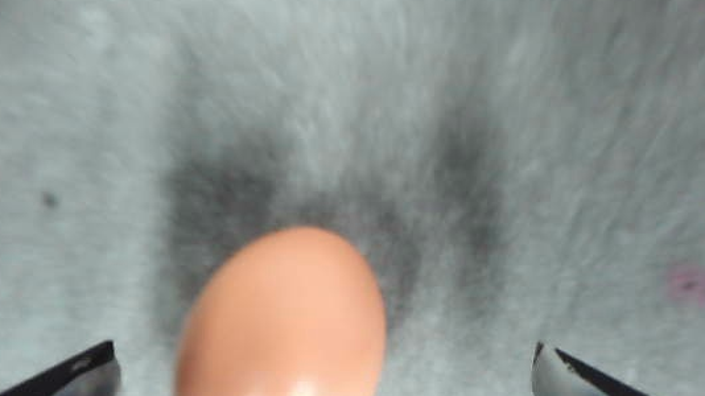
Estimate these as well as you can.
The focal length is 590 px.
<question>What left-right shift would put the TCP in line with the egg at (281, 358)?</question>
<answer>0.4 inches left</answer>
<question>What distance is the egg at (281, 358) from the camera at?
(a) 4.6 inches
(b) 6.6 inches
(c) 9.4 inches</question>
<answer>a</answer>
